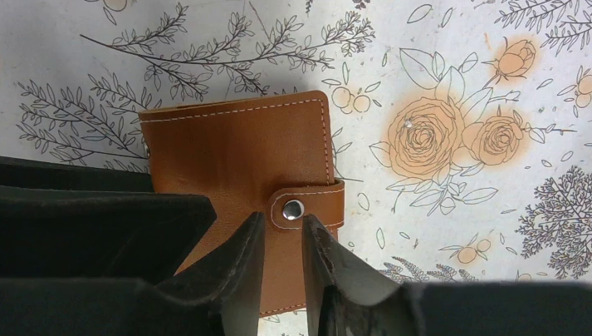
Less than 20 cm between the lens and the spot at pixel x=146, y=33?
yes
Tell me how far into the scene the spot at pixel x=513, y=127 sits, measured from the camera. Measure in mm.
around 187 mm
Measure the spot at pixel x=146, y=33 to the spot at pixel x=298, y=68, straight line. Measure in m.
around 0.065 m
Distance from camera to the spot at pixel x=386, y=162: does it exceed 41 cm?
no
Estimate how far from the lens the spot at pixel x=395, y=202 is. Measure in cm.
around 18.8 cm
